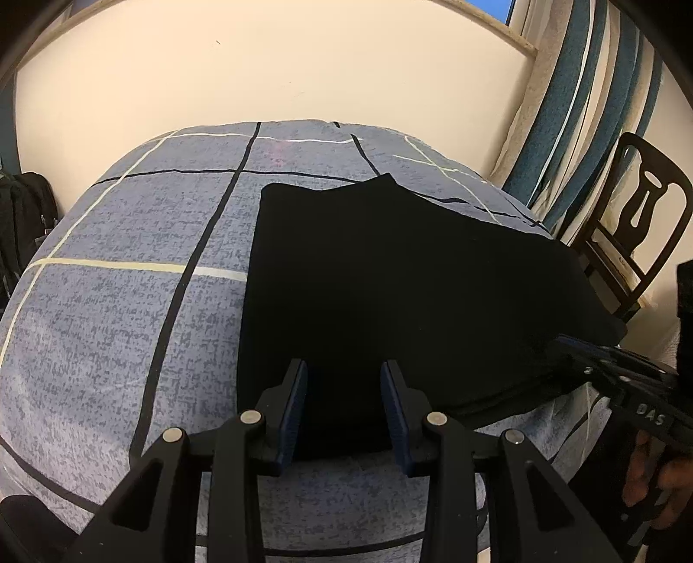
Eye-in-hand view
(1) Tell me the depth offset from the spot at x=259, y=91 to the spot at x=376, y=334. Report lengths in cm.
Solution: -32.6 centimeters.
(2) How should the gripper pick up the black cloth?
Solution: Pinch it gently by an edge or corner and lift slowly so it doesn't drag or bunch up.
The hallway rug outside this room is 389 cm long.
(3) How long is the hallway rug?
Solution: The hallway rug is 389 cm long.
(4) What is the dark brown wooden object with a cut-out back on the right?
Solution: A chair
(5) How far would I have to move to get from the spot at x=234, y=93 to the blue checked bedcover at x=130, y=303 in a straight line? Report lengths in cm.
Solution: 60.6 centimeters.
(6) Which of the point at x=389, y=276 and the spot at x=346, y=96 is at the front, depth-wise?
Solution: The point at x=389, y=276.
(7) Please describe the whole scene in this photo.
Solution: A piece of black cloth lies on a bed with a blue cover crossed by dark and pale lines. Dark gripper jaws reach in from the bottom, and a hand is partly visible near another dark device at the right. Behind the bed are a pale wall, striped curtains and a dark wooden chair.
